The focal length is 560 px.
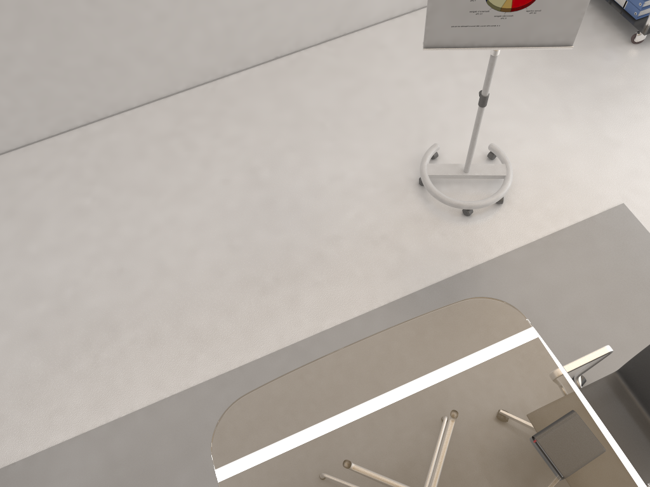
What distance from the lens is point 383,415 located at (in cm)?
208

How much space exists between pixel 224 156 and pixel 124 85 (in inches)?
33.9

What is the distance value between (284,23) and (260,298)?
199 cm

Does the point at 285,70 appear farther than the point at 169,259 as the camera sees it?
Yes

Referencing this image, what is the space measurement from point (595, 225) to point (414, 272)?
1.09m

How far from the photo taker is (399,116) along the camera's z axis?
148 inches

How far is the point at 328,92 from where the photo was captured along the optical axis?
3.92 metres

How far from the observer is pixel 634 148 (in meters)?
3.50

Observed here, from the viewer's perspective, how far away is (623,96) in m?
3.72

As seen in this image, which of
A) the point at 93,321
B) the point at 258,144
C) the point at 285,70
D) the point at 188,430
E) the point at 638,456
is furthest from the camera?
the point at 285,70

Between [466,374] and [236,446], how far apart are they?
90cm

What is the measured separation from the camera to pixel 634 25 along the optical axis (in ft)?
12.6

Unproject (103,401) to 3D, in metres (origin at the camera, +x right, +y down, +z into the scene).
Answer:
(-1.15, 0.82, 2.92)

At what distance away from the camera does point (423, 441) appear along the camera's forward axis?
2020 mm

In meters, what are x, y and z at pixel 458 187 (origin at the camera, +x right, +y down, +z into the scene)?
(0.82, -0.34, 3.44)

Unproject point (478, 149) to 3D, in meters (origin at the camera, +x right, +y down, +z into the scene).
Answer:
(0.98, -0.60, 3.58)

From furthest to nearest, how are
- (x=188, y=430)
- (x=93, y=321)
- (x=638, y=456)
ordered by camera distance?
(x=93, y=321), (x=188, y=430), (x=638, y=456)

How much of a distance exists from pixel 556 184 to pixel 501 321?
1.52m

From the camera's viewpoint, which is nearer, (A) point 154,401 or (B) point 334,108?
(A) point 154,401

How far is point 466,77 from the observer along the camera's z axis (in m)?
3.90

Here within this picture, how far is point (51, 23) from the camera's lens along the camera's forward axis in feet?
10.7

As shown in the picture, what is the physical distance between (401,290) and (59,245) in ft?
6.83
